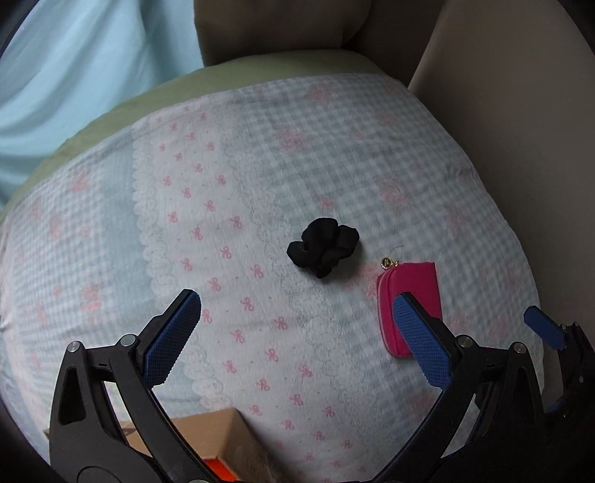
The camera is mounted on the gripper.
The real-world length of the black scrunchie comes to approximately 6.3 cm.
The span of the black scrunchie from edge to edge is 4.3 cm.
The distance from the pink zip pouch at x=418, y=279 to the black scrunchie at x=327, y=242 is 10.5 cm.
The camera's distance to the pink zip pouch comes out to 21.1 cm.
